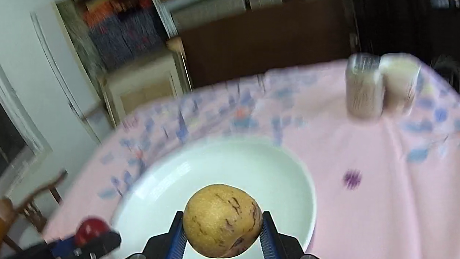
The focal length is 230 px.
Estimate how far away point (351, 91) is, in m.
0.30
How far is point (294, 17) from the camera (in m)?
0.84
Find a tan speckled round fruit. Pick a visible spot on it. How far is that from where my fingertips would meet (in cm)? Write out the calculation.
Where the fingertips would meet: at (225, 223), depth ≈ 12.9 cm
Tan speckled round fruit: at (223, 226), depth ≈ 9.7 cm
Forward = object depth - fingertip depth = 9.7 - 12.9 = -3.2 cm
Right of the fingertips ≈ -0.1 cm
Down from the fingertips ≈ -0.8 cm
Total distance = √(forward² + right² + down²) = √((-3.2)² + (-0.1)² + (-0.8)²) = 3.3 cm
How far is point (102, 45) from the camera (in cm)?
123.7
